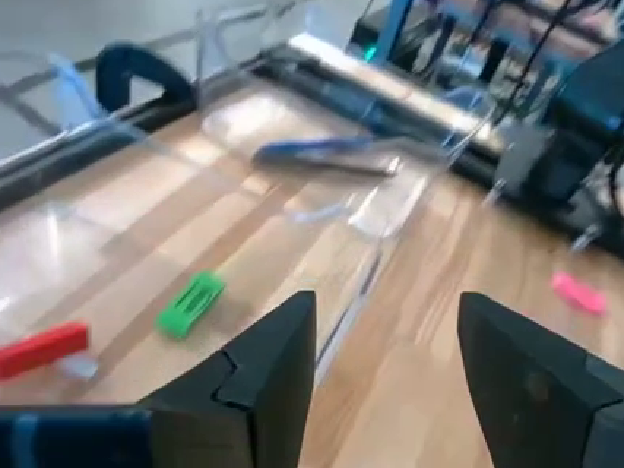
- point (177, 237) distance from viewpoint (cm): 36
- point (523, 438) distance to camera (cm): 7
- further back: point (298, 255) or point (160, 13): point (160, 13)
